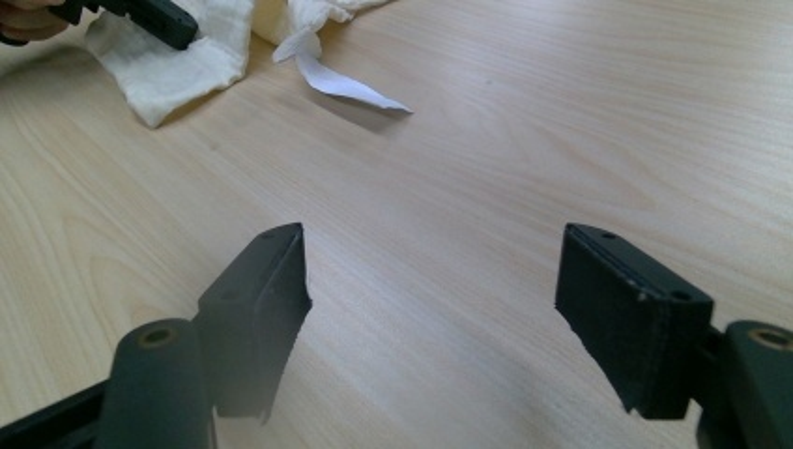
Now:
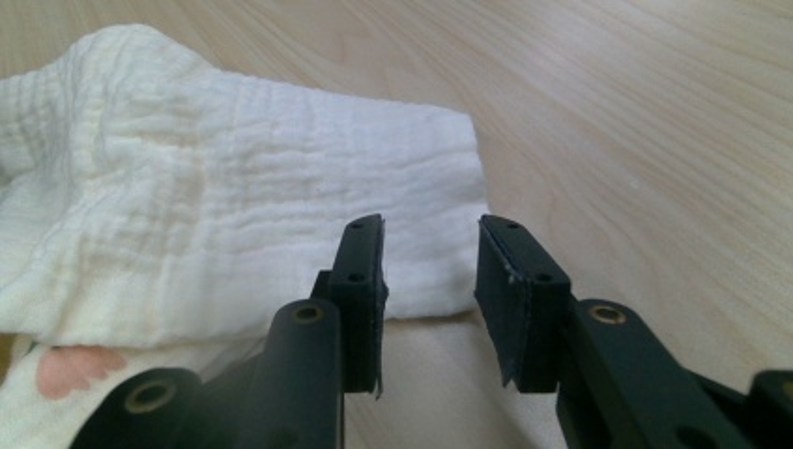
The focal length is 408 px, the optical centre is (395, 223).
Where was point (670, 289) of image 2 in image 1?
[515, 125]
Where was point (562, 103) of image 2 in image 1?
[440, 52]
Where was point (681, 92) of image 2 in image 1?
[509, 34]
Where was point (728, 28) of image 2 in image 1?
out of view
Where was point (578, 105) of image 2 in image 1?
[450, 52]
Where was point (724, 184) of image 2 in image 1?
[538, 73]
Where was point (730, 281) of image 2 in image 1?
[546, 114]
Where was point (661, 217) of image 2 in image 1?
[506, 95]
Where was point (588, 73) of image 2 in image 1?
[453, 35]
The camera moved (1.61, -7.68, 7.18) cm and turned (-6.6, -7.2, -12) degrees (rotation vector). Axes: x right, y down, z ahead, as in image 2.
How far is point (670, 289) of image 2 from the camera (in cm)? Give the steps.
Match in image 1: (515, 125)
Lens distortion: small
With the camera's turn undone = (515, 125) rotated by (6.6, 7.2, 12) degrees = (603, 103)
Disparity in y = 103 − 289 = -186 px
Pixels from centre = 103 − 223 = -120 px
Depth = (focal length × move down − pixels from centre × move ahead) ÷ disparity = (408 × (-7.68) − (-120) × 7.18) ÷ (-186) = (-3133.44 − (-861.6)) ÷ (-186) = -2271.84 ÷ (-186) = 12.2 cm
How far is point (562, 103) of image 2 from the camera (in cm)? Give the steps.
Match in image 1: (440, 52)
Lens distortion: small
With the camera's turn undone = (440, 52) rotated by (6.6, 7.2, 12) degrees = (540, 8)
Disparity in y = 8 − 103 = -95 px
Pixels from centre = 8 − 223 = -215 px
Depth = (focal length × move down − pixels from centre × move ahead) ÷ disparity = (408 × (-7.68) − (-215) × 7.18) ÷ (-95) = (-3133.44 − (-1543.7)) ÷ (-95) = -1589.74 ÷ (-95) = 16.7 cm
